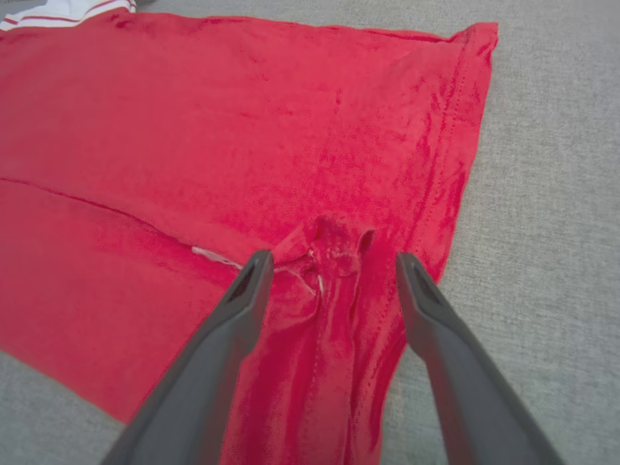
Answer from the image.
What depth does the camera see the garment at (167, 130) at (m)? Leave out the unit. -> 0.18
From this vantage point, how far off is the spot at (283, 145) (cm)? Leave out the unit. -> 16
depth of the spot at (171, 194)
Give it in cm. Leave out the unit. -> 16
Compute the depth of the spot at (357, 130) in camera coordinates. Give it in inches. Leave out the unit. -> 6
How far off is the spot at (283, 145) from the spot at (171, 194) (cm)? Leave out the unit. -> 6
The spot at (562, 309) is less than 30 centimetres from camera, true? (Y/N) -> Y.
